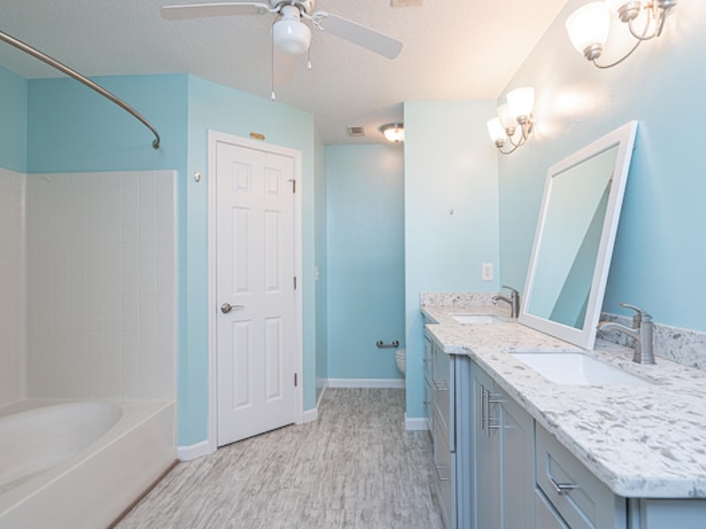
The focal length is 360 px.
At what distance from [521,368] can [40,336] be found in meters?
2.84

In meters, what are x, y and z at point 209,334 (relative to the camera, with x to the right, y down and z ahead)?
(-0.95, 0.46, 2.37)

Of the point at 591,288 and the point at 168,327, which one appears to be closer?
the point at 591,288

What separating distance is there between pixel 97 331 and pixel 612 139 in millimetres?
2934

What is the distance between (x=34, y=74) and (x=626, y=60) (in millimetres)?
3249

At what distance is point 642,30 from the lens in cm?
120

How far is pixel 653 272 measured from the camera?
1.17 meters

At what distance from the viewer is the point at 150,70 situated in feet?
7.50

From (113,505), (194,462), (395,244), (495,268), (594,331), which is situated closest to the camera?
(594,331)

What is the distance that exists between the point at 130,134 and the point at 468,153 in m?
2.33

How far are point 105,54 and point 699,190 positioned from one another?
2872 millimetres

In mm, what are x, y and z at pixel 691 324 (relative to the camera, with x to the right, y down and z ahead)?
(987, 176, 1035)

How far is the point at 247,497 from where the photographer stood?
186 centimetres

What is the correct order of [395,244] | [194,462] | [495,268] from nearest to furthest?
[194,462], [495,268], [395,244]

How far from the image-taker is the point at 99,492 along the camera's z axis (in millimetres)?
1616

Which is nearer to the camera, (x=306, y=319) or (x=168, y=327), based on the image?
(x=168, y=327)

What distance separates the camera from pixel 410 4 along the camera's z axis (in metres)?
1.68

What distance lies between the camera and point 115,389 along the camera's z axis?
229cm

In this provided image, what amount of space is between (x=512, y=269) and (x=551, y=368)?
122 centimetres

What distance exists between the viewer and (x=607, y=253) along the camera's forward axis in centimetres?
127

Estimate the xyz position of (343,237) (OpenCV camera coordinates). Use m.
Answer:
(-0.10, -0.27, 3.70)

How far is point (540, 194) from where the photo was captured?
2.00m

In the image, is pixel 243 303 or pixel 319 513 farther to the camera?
pixel 243 303
